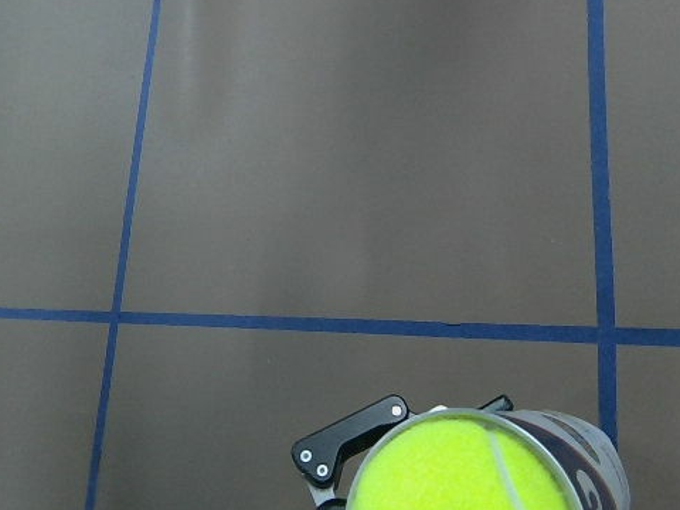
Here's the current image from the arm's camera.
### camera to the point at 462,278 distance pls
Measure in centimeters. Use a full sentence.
The point at 462,278 has a depth from the camera of 43.5 centimeters.

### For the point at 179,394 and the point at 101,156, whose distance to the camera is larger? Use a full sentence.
Comparing how far the point at 179,394 and the point at 101,156 are from the camera, the farther is the point at 101,156.

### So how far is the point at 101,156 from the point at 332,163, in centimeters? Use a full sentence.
distance from the point at 101,156 to the point at 332,163 is roughly 25.4 centimeters

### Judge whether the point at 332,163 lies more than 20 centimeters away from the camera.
Yep

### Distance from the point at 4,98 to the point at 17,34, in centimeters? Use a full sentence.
Measured point to point, the point at 17,34 and the point at 4,98 are 7.5 centimeters apart.

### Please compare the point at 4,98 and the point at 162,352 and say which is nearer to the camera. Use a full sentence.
The nearer to the camera, of the point at 4,98 and the point at 162,352, is the point at 162,352.

